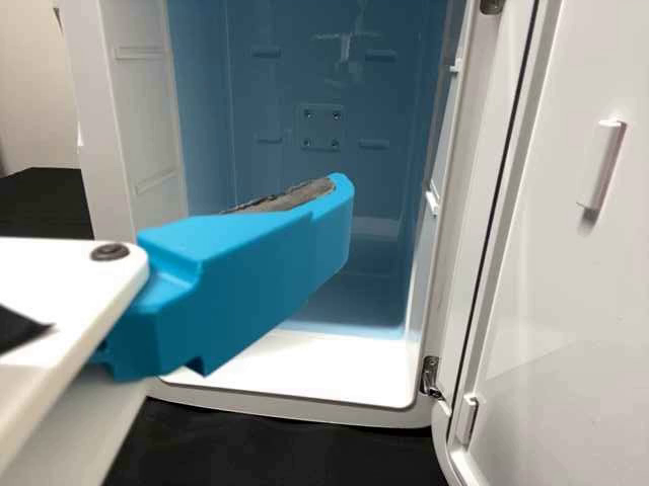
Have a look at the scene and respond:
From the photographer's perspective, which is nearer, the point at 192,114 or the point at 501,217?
the point at 501,217

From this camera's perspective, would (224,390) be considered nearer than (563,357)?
No

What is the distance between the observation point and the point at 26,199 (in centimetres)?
82.0

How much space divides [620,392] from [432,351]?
0.494 feet

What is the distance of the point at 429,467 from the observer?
323 millimetres

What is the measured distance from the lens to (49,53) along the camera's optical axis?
916 mm

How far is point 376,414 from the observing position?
1.123 feet

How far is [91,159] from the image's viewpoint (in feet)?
0.932

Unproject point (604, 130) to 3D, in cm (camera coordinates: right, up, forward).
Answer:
(10.5, 4.2, 16.4)

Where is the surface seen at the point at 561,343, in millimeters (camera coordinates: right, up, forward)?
(106, -44, 197)

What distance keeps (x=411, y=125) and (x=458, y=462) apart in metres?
0.299

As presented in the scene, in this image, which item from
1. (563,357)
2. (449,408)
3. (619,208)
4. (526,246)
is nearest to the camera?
(619,208)

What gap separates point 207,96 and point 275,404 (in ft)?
0.902

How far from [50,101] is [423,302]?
985 millimetres

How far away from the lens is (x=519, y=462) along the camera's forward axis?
232mm

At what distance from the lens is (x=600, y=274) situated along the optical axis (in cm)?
17.4

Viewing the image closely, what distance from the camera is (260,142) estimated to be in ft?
1.536

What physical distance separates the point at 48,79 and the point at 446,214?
0.988 m

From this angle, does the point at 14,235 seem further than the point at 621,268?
Yes

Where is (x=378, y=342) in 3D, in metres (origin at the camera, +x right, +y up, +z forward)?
(0.053, -0.090, 0.401)

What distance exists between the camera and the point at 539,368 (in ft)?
0.696

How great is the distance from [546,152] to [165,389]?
31.9 centimetres

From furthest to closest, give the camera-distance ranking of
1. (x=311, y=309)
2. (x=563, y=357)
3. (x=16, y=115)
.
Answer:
1. (x=16, y=115)
2. (x=311, y=309)
3. (x=563, y=357)
